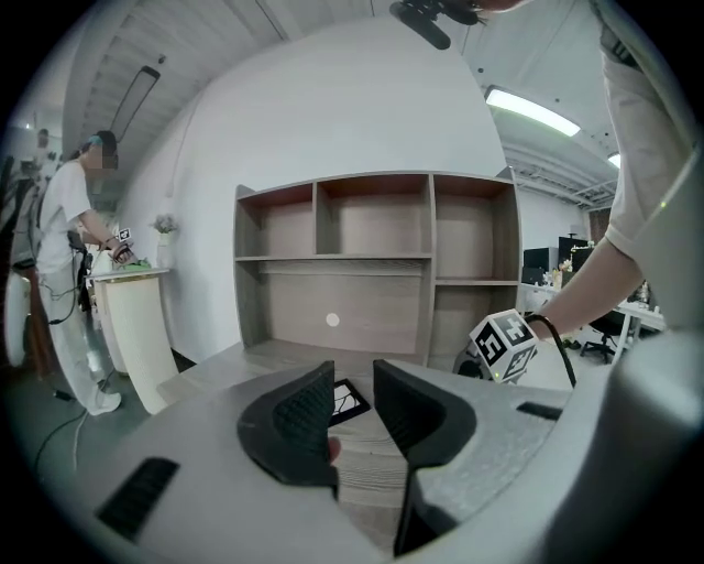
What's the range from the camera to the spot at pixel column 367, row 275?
Around 54.9 centimeters
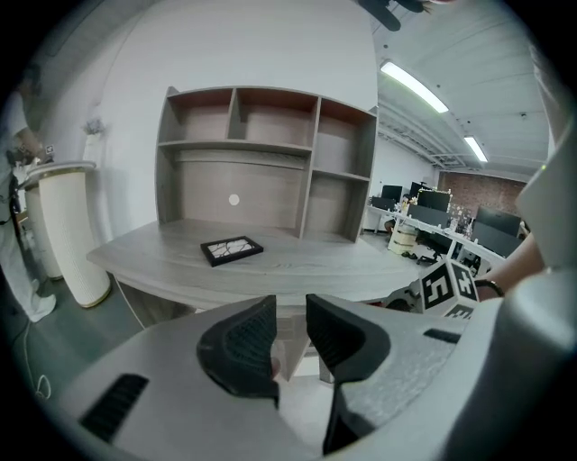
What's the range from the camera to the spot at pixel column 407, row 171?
Around 323.6 centimeters
